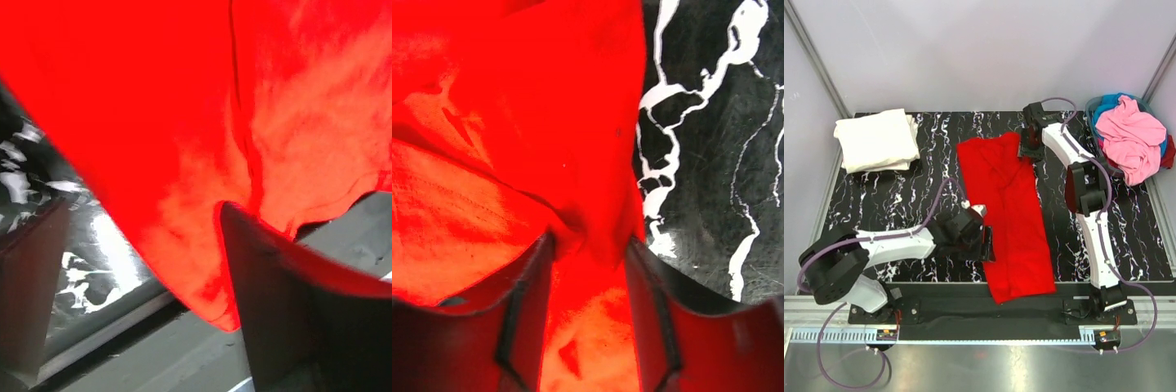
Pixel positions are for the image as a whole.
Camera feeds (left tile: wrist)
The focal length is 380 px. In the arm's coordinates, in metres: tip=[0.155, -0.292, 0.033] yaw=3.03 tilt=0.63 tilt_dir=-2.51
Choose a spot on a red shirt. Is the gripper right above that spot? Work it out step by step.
Red shirt: at (224, 73)
Going straight down, the gripper lands at: (123, 190)
Error right in the image: about 0.047 m
Error up in the image: about 0.048 m
Image right, in the arm's axes = (cos(yaw), sin(yaw)) = (cos(3.03), sin(3.03)) = (-0.994, 0.111)
Image up, in the arm's axes = (-sin(yaw), cos(yaw)) = (-0.111, -0.994)
Move = error right * image right + error up * image up = 0.047 * (-0.994, 0.111) + 0.048 * (-0.111, -0.994) = (-0.052, -0.042) m
New position = tip + move = (0.155, -0.292) + (-0.052, -0.042) = (0.103, -0.334) m
Distance to move = sqrt((-0.052)^2 + (-0.042)^2) = 0.067 m
Lined up (within 0.02 m)? 0.067 >= 0.02, so no
